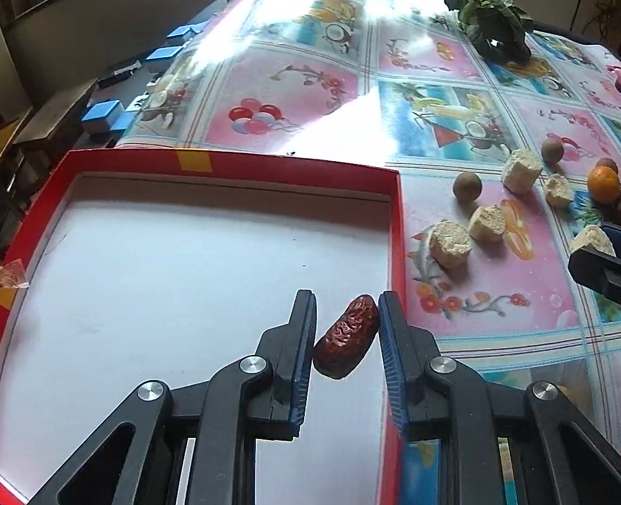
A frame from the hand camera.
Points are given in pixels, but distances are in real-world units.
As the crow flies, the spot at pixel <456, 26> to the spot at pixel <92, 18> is 58 inches.
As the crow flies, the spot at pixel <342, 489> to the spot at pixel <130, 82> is 18 inches.
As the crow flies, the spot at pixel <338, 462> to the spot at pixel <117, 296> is 6 inches.
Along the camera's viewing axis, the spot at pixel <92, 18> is 39 inches out.
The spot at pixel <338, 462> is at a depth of 6 inches.
